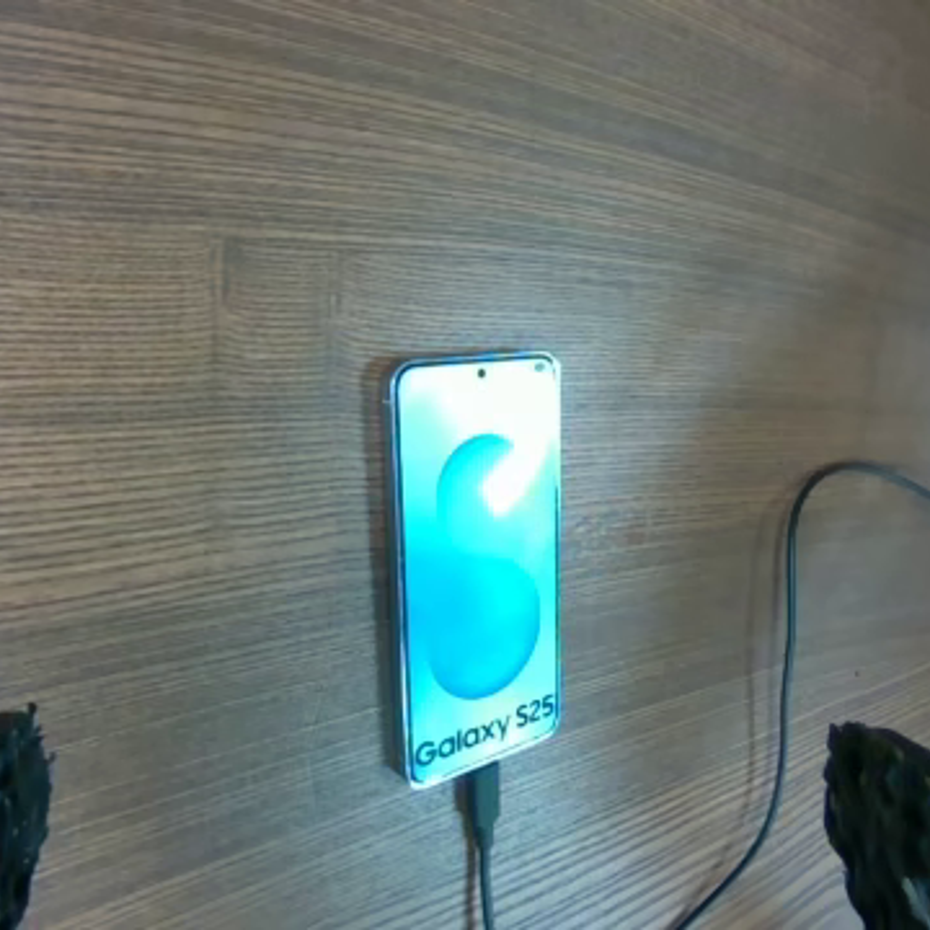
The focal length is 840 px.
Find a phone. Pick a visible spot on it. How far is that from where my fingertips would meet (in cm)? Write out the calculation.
Where the fingertips would meet: at (444, 764), depth ≈ 9.5 cm
Phone: at (471, 404), depth ≈ 27.6 cm
Forward = object depth - fingertip depth = 27.6 - 9.5 = 18.1 cm
Right of the fingertips ≈ 0.7 cm
Down from the fingertips ≈ -5.5 cm
Total distance = sqrt(forward^2 + right^2 + down^2) = sqrt(18.1^2 + 0.7^2 + (-5.5)^2) = 18.9 cm
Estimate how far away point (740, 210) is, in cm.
36.7
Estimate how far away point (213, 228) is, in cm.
22.7
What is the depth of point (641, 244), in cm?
33.1
